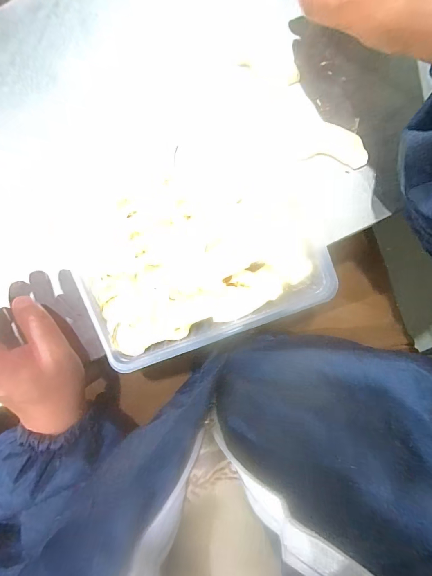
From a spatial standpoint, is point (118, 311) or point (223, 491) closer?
point (223, 491)

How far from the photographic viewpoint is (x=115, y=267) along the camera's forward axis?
10.68 inches

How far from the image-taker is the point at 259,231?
279mm

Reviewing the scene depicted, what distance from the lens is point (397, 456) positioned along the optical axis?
15.7 centimetres

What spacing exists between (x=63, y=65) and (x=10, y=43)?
57 millimetres

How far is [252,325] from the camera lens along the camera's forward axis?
0.282 m

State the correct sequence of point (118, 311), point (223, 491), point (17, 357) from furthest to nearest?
point (118, 311) → point (17, 357) → point (223, 491)

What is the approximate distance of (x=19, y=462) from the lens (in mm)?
266

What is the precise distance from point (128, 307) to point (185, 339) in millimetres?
57

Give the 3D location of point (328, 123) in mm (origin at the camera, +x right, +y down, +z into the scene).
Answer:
(97, -142, 280)

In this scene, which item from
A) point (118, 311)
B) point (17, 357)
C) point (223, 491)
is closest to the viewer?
point (223, 491)

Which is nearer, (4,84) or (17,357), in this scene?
(17,357)

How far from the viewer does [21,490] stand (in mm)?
257

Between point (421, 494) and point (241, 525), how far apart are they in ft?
0.277

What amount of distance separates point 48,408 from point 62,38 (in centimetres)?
31.7

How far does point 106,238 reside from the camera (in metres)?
0.269

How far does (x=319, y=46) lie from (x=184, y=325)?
0.263 m

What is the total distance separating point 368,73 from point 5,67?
1.038 feet

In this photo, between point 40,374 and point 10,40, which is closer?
point 40,374

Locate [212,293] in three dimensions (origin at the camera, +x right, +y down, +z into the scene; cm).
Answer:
(-0.3, 0.5, 28.0)

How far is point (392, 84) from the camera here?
0.879 ft

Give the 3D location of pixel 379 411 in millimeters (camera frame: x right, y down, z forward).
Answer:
(90, 68, 177)

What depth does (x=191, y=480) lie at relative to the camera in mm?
185
